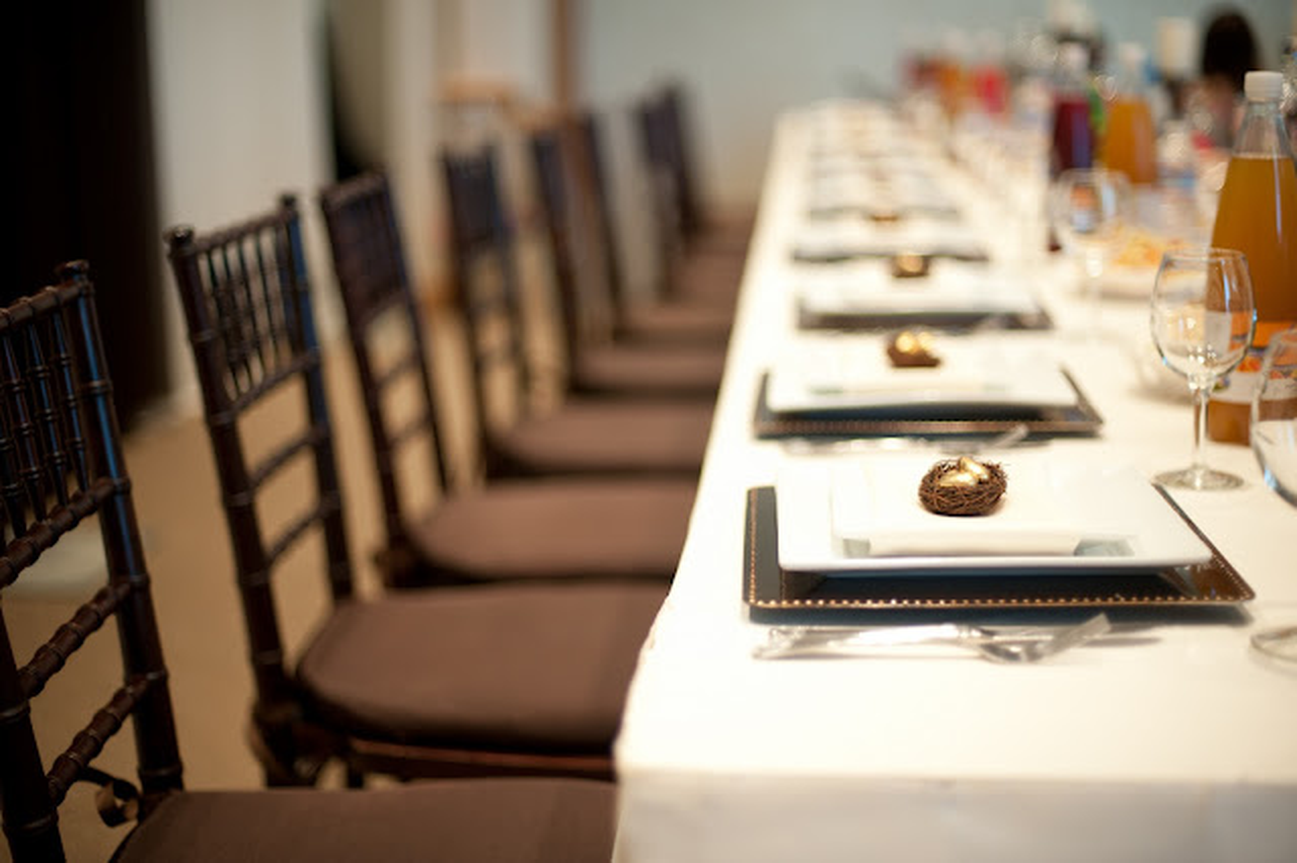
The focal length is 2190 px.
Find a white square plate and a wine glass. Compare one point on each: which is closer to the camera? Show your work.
White square plate: pixel (992, 541), depth ≈ 141.8 cm
Wine glass: pixel (1202, 337), depth ≈ 158.8 cm
Comparison: 141.8 < 158.8
Closer: white square plate
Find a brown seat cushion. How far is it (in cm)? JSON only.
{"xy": [485, 663], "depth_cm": 199.2}
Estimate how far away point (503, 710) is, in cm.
190.3
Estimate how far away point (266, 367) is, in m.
2.04
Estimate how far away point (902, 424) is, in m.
1.82
